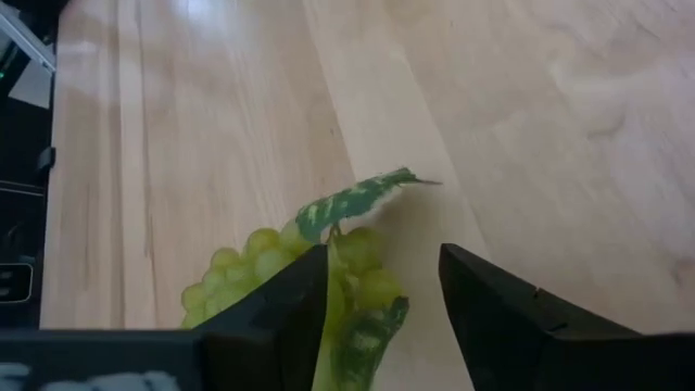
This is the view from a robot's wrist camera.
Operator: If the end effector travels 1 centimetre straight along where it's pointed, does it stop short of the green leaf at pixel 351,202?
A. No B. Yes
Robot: B. Yes
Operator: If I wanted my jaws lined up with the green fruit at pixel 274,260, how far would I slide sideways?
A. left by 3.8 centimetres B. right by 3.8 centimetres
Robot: A. left by 3.8 centimetres
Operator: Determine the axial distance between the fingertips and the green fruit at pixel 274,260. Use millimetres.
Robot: 18 millimetres.
